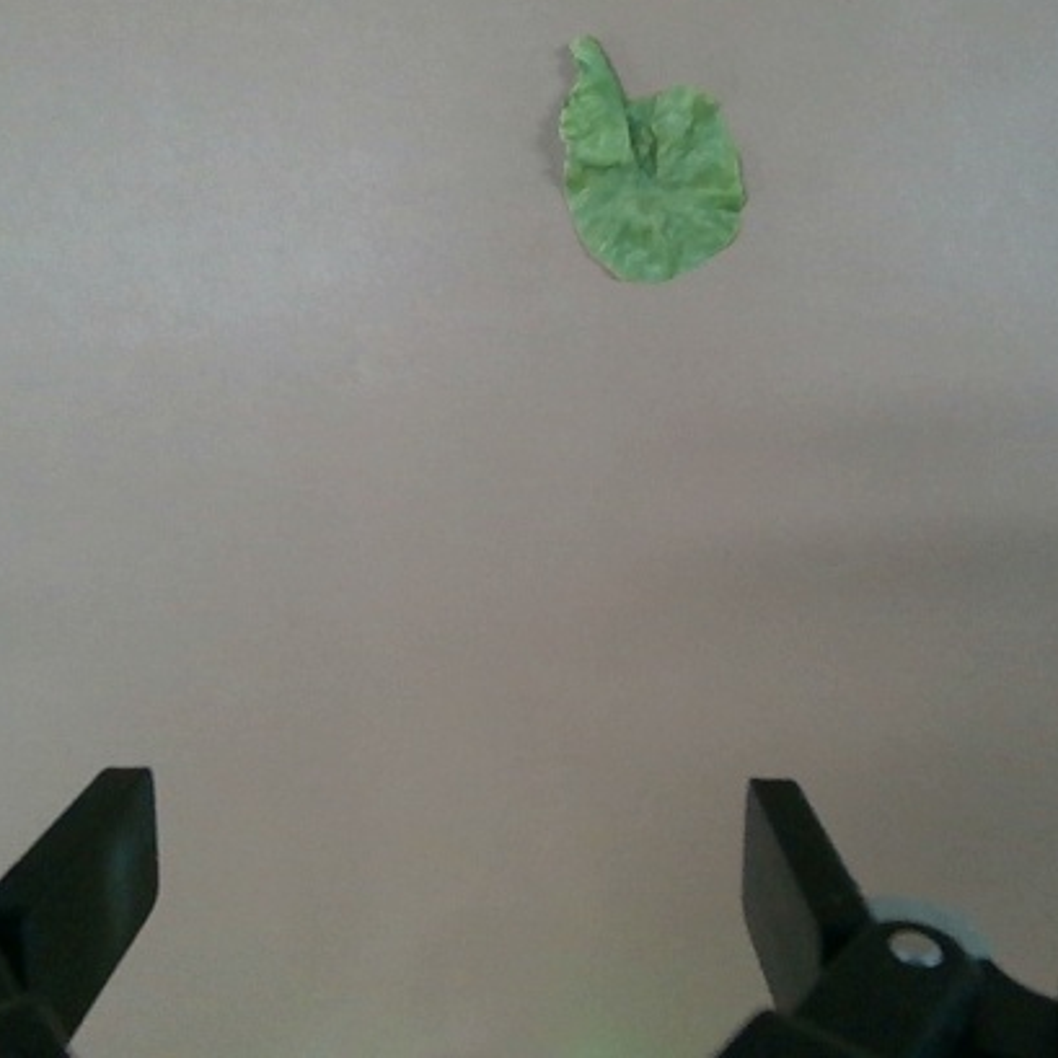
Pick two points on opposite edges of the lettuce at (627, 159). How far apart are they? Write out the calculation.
Real span: about 10.6 cm
Edges: (564, 163), (739, 153)
Span in pixels = sqrt((739 - 564)^2 + (163 - 153)^2) = 175 px
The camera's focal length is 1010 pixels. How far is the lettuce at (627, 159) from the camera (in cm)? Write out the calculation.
Distance from the camera = focal length * real span / span in pixels = 1010 * 10.6 / 175 = 61.2 cm
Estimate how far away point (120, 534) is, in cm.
65.3
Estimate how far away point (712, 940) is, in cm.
67.3
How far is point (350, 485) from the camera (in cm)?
64.2
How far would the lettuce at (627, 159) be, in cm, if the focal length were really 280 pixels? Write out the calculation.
Distance from the camera = focal length * real span / span in pixels = 280 * 10.6 / 175 = 17.0 cm
